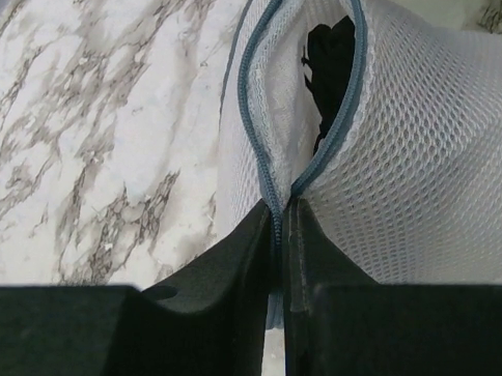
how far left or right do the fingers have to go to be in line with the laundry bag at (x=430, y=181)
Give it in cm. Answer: Right: 5.4 centimetres.
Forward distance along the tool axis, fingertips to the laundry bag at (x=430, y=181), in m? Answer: 0.013 metres.
